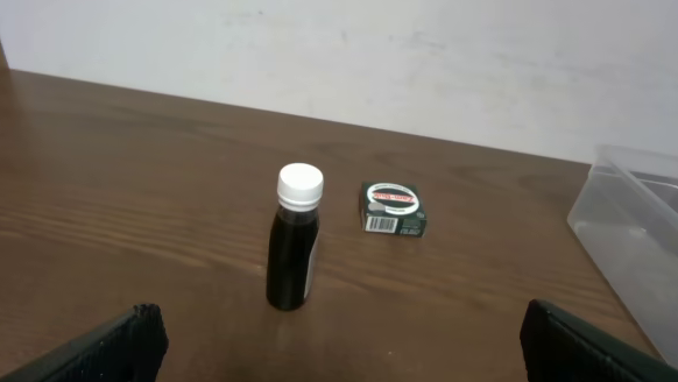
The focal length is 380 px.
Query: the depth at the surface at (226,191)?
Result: I'd say 411mm.
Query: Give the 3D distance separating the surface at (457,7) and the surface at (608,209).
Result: 315mm
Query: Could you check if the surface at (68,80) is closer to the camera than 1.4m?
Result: yes
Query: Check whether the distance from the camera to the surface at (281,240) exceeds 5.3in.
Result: yes
